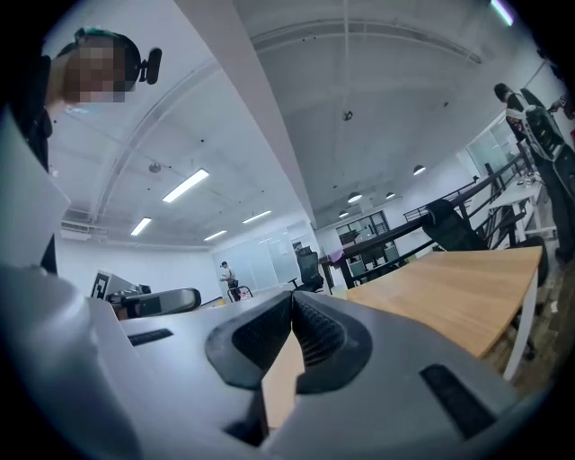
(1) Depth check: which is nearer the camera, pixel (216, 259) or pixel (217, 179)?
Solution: Pixel (217, 179)
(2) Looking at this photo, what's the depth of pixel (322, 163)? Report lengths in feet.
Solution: Approx. 13.2 ft
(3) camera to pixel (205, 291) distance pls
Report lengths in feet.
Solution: Approx. 18.3 ft
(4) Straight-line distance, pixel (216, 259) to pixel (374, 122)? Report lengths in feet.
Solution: Approx. 28.4 ft
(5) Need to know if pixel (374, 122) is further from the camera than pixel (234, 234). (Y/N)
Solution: N
